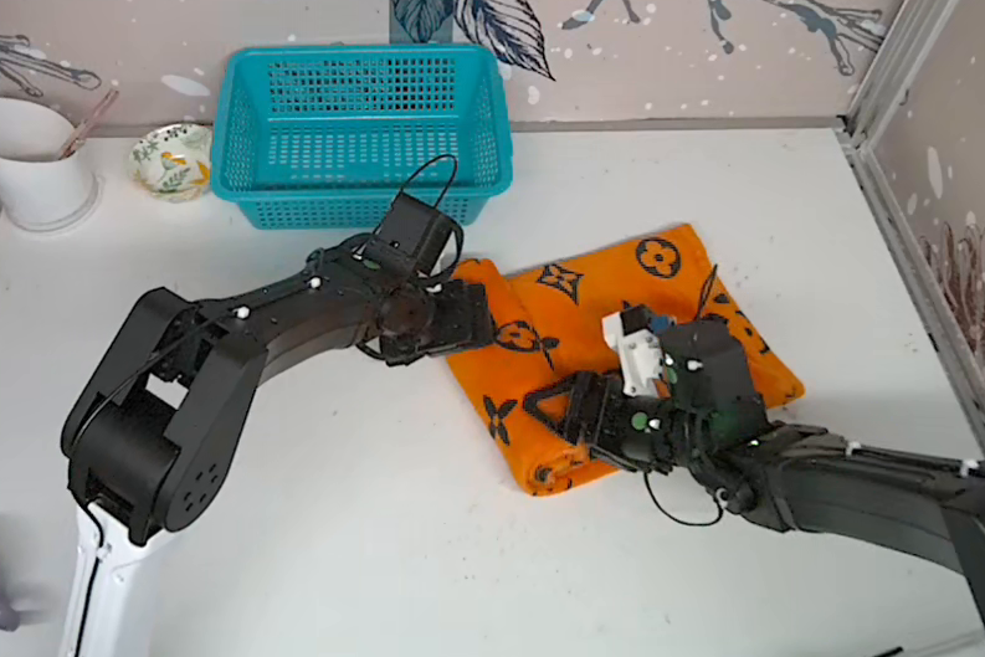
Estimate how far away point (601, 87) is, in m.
1.25
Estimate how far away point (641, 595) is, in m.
0.84
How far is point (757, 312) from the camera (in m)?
1.05
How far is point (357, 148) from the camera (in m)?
1.22
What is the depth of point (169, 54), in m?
1.19
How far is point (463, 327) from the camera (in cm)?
89.2
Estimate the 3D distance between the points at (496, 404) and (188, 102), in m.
0.62
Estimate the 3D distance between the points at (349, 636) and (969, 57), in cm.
94.0
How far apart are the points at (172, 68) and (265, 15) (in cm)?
15.5
